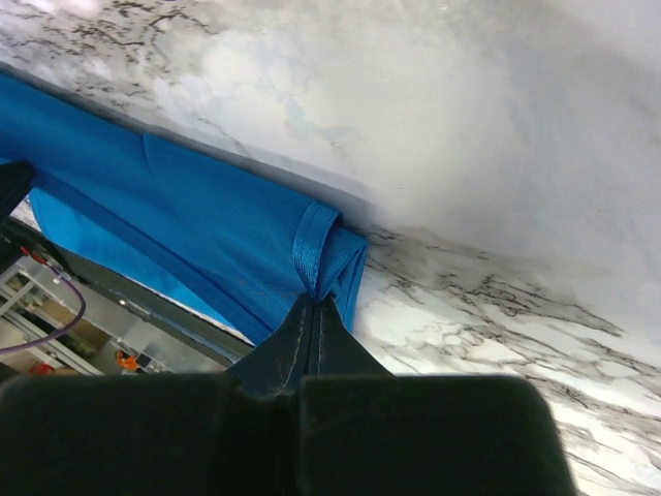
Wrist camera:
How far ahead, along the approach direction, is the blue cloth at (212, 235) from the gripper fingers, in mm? 23 millimetres
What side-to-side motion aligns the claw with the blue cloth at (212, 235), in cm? Left by 4.0 centimetres
